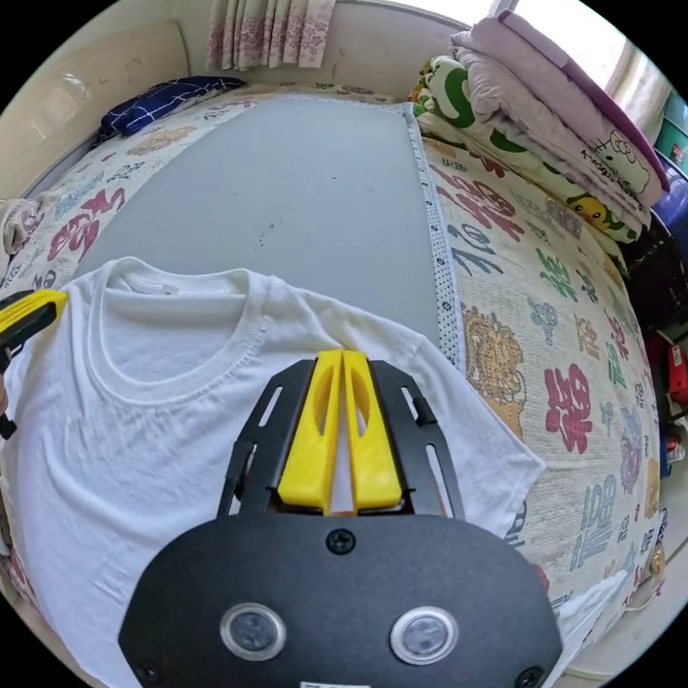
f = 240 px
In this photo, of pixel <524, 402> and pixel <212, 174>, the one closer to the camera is pixel <524, 402>.
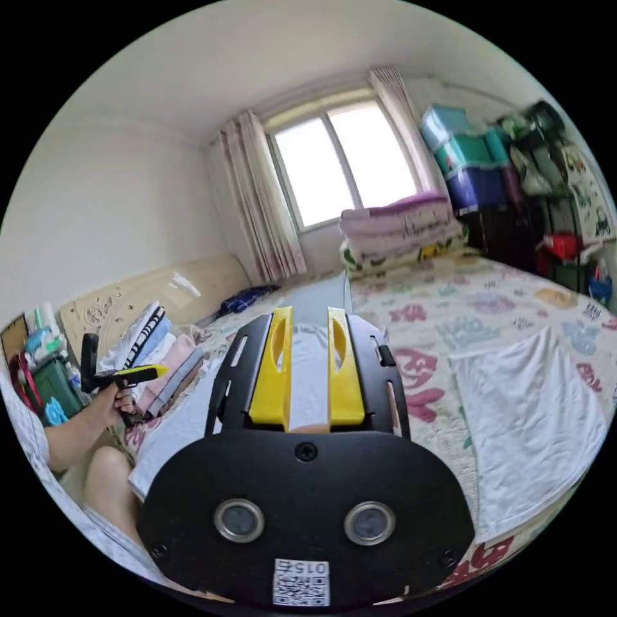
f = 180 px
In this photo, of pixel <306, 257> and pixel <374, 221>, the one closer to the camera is pixel <374, 221>.
